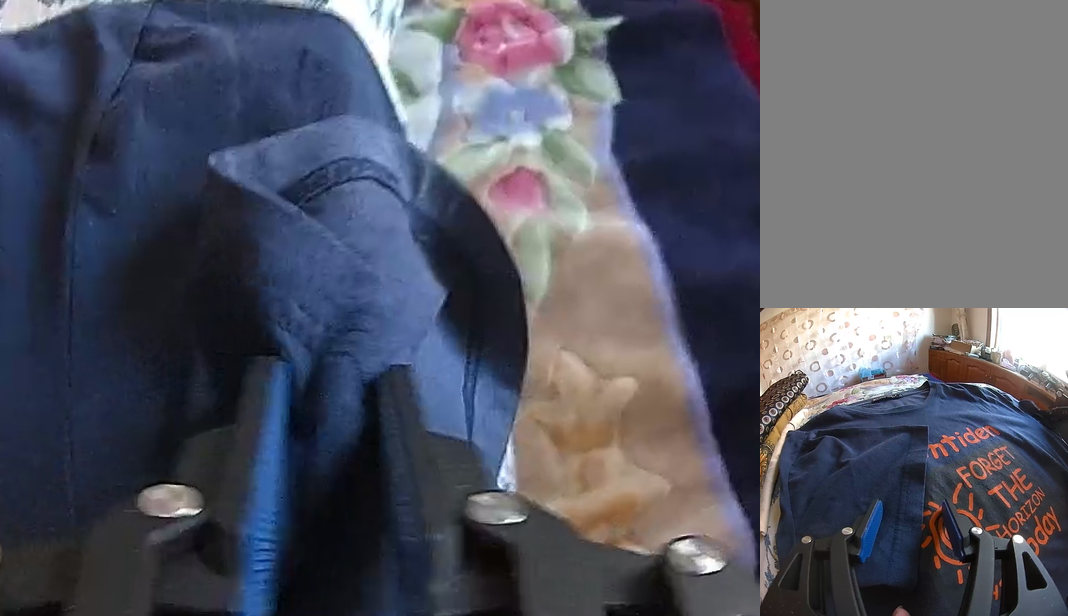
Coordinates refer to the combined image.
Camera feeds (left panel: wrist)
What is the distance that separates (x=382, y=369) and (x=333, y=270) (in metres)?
0.020

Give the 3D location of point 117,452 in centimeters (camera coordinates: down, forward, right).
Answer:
(3.1, 12.4, -5.2)

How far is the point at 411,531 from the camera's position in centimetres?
8.1

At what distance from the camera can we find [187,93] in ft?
0.535

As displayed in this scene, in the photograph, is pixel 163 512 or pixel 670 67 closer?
pixel 163 512

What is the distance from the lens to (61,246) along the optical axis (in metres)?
0.152

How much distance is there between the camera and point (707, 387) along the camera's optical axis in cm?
37.3

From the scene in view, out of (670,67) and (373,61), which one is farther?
(670,67)

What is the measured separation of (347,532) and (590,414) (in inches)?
11.87

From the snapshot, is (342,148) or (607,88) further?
(607,88)

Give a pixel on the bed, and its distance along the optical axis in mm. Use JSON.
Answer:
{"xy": [570, 183], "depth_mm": 466}

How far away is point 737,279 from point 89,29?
1.346 feet

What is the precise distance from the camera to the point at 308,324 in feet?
0.385

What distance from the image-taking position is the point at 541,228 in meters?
0.447

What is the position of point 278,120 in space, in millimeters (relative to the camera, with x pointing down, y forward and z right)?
(-47, 159, -26)

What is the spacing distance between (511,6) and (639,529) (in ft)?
1.536

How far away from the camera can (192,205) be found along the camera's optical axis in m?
0.150

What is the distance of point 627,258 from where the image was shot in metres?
0.425
